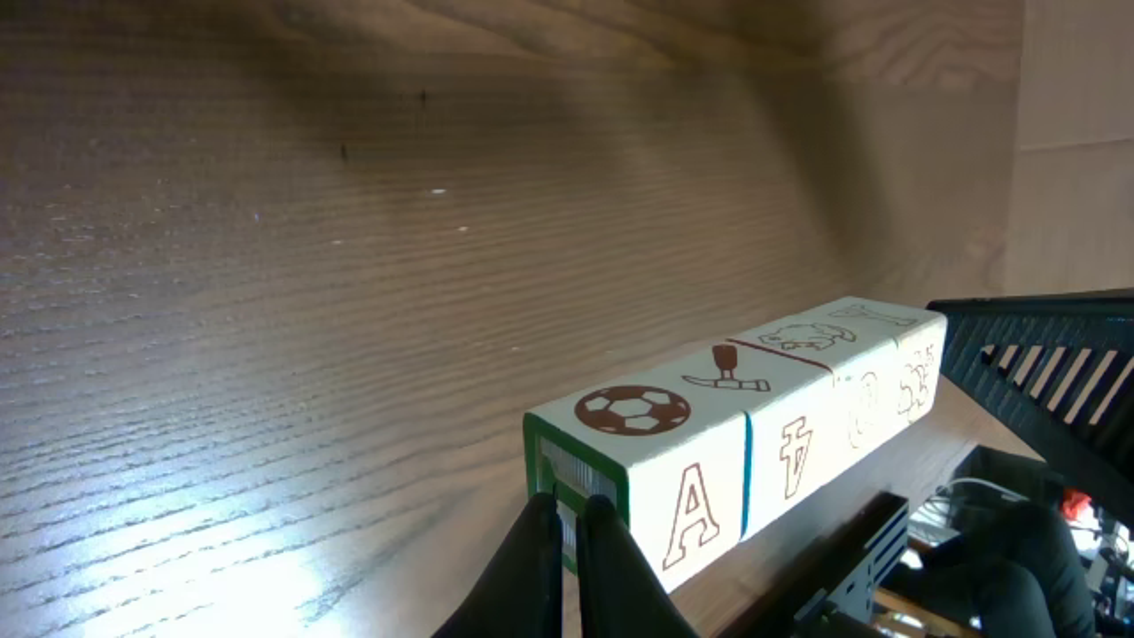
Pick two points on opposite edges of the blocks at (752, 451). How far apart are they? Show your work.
Actual span: about 4.0 cm
Edges: (713, 342), (777, 518)
Apparent span = sqrt((777 - 713)^2 + (518 - 342)^2) = 187 px
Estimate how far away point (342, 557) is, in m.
0.218
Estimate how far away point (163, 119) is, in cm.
16.7
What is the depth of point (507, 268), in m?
0.250
